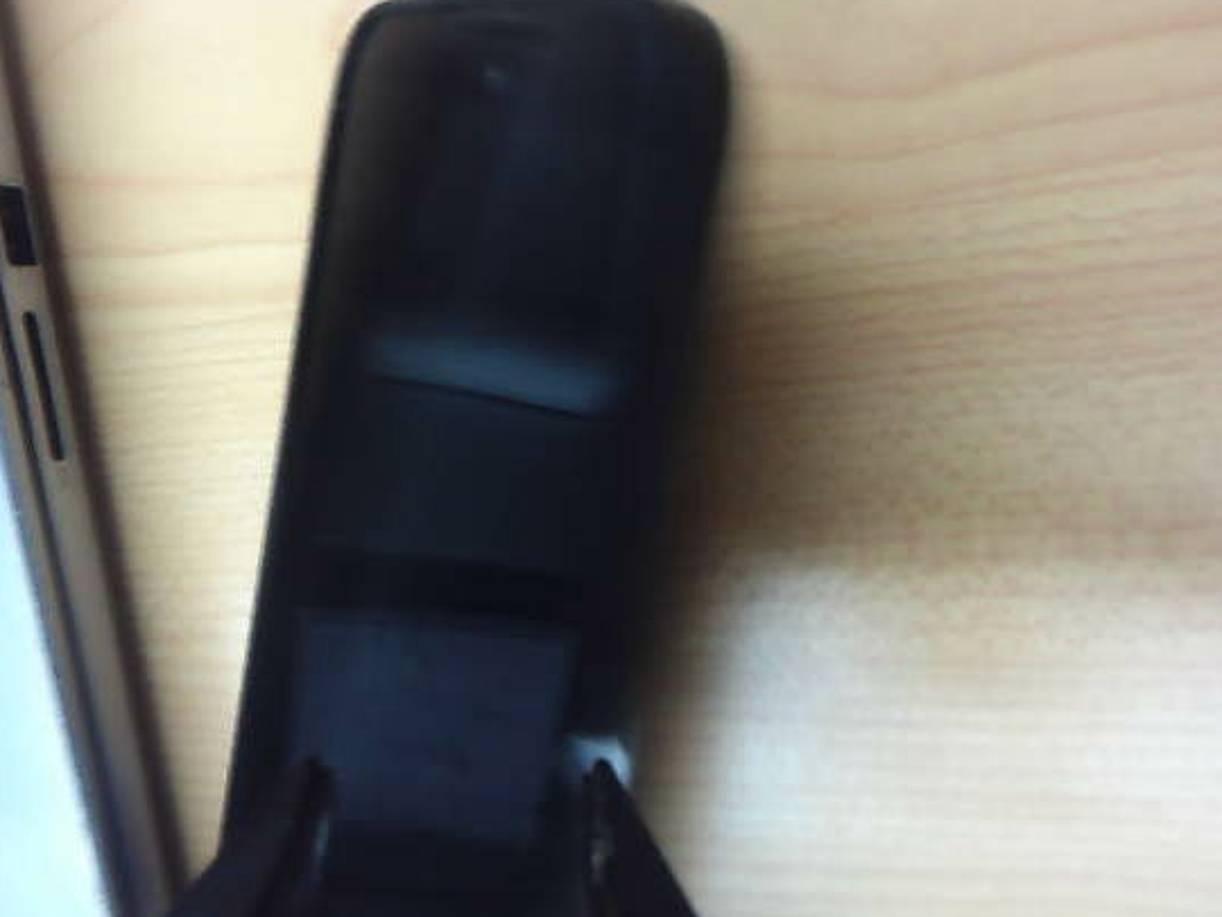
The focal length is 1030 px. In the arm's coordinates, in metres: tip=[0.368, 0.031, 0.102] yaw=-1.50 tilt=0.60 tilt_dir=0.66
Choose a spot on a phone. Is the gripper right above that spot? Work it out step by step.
Phone: at (503, 315)
Spot straight below the gripper: (592, 681)
Error right in the image ≈ -0.014 m
Error up in the image ≈ 0.046 m
Image right, in the arm's axes = (cos(yaw), sin(yaw)) = (cos(-1.50), sin(-1.50)) = (0.071, -0.997)
Image up, in the arm's axes = (-sin(yaw), cos(yaw)) = (0.997, 0.071)
Move = error right * image right + error up * image up = -0.014 * (0.071, -0.997) + 0.046 * (0.997, 0.071) = (0.045, 0.017) m
Target = tip + move = (0.368, 0.031) + (0.045, 0.017) = (0.413, 0.048) m
Distance to move = sqrt(0.045^2 + 0.017^2) = 0.048 m
Lined up (within 0.02 m)? 0.048 >= 0.02, so no
